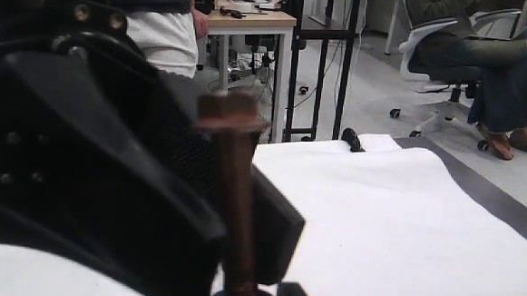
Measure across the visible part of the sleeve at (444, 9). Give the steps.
Actual size ≈ 27.7 cm
Edge pixels: (408, 9), (465, 9)
Apparent size = 465 - 408 = 57 px
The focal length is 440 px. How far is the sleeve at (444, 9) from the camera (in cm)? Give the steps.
Depth = focal length × actual size / apparent size = 440 × 27.7 / 57 = 213.8 cm
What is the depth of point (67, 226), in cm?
11.6
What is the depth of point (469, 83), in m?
2.519
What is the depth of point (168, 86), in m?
0.146
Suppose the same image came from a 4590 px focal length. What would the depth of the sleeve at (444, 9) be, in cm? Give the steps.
Depth = focal length × actual size / apparent size = 4590 × 27.7 / 57 = 2230.6 cm
